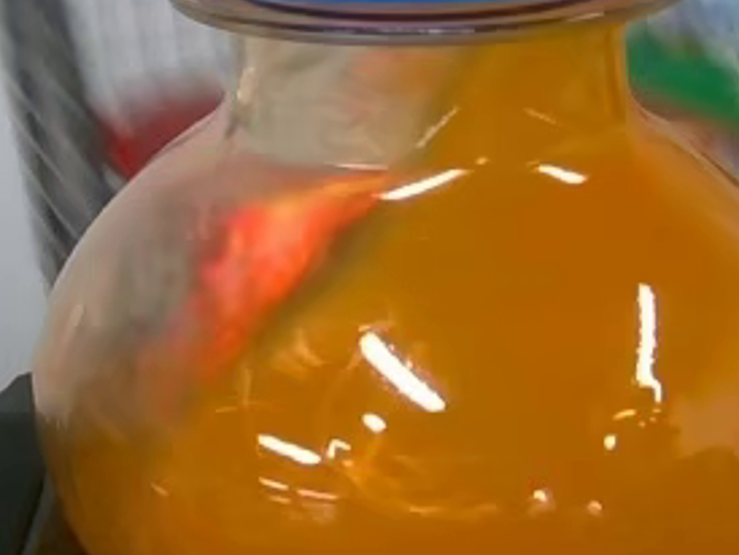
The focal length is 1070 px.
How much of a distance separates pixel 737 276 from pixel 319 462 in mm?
29

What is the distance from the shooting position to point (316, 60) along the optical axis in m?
0.064

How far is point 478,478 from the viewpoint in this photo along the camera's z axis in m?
0.062

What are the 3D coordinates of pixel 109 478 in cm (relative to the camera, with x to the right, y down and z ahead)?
(-1.6, 1.3, 6.6)

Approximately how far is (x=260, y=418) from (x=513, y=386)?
0.049ft

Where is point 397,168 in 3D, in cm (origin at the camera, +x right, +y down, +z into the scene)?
(0.2, -0.7, 6.5)

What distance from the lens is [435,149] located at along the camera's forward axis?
0.065 meters

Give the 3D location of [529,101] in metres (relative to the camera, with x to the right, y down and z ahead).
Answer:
(0.009, -0.011, 0.064)

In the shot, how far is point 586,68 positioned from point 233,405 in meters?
0.029

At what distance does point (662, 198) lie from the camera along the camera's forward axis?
0.227ft

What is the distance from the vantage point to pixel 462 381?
6.2 centimetres

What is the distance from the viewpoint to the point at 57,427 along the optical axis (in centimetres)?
6.9

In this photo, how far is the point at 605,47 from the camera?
0.217 ft

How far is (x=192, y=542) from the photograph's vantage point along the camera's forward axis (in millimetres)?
64

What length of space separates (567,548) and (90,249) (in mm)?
36

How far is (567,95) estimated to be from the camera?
6.5 centimetres

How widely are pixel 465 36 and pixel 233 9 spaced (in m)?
0.014
